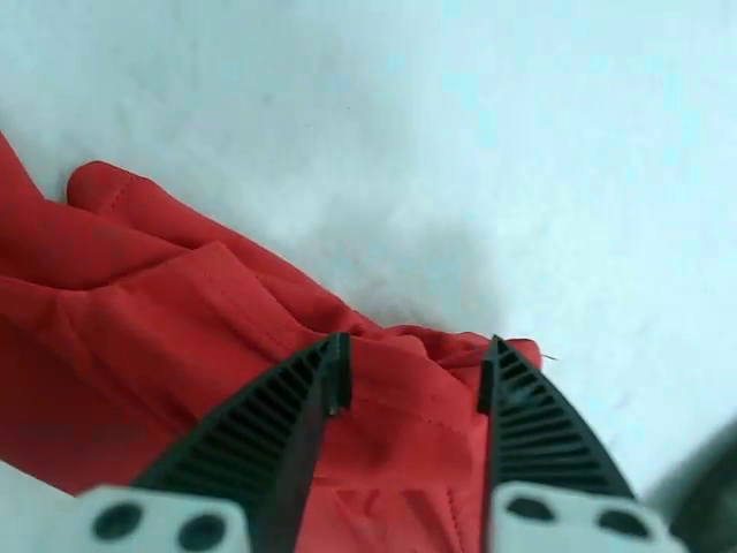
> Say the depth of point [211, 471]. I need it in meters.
It's 0.085 m away.
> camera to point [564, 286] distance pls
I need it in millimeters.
The depth is 190 mm.
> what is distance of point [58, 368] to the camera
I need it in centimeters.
15.3 cm, roughly.
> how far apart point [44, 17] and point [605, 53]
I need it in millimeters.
~186 mm
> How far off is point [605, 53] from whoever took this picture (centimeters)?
About 17.8 cm.
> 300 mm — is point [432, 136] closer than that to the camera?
Yes.
